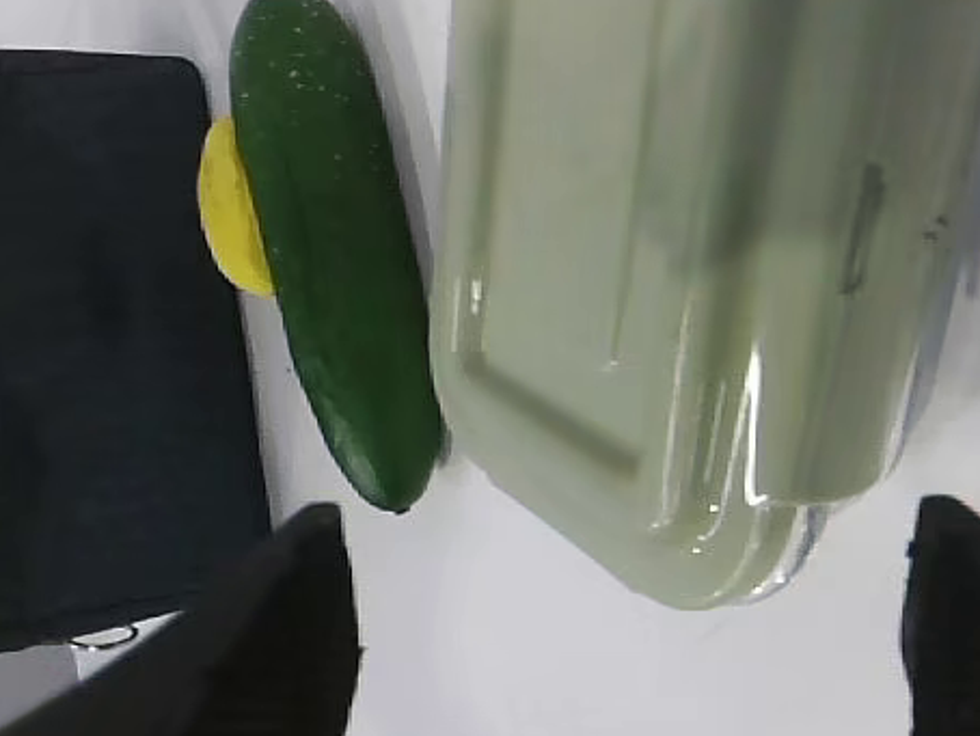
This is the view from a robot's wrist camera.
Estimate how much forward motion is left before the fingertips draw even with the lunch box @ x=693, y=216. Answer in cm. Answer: It's 5.0 centimetres.
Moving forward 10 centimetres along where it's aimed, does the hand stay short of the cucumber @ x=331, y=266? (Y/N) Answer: Y.
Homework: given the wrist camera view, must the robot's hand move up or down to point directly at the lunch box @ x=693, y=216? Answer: Nudge it up.
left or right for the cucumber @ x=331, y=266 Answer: From what I can see, left.
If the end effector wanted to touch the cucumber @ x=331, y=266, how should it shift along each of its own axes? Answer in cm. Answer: It's 8.4 centimetres left, 3.7 centimetres down and 20.3 centimetres forward in the gripper's frame.
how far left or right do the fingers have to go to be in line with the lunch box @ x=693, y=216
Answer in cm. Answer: Around 1.2 centimetres right.
